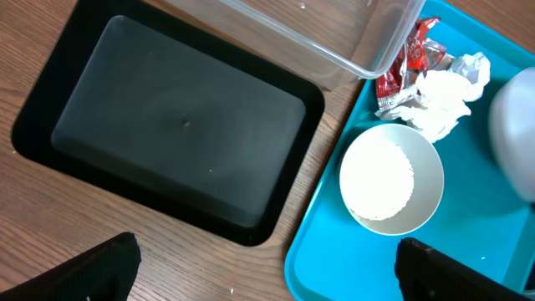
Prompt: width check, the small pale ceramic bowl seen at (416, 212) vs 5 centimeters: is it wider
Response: yes

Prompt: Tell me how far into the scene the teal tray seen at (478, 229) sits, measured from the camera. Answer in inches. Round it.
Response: 14 inches

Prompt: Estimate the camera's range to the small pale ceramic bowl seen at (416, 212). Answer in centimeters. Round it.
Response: 31 centimeters

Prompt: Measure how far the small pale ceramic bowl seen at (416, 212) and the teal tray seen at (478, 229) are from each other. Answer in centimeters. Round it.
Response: 12 centimeters

